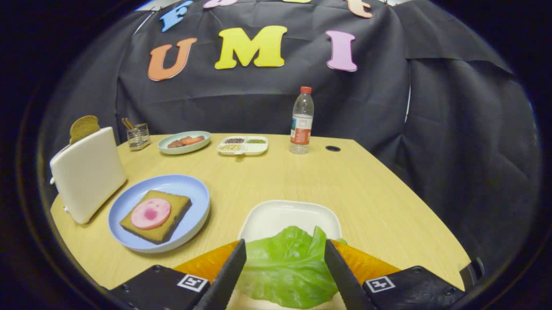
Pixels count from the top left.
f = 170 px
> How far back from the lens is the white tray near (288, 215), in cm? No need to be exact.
about 25 cm
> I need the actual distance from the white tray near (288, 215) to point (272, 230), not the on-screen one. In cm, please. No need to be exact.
about 4 cm
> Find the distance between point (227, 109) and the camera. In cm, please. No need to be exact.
about 81 cm
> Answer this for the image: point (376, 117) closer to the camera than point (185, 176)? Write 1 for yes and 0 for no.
0
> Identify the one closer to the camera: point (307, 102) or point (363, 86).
point (307, 102)
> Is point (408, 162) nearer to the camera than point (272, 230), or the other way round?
point (272, 230)
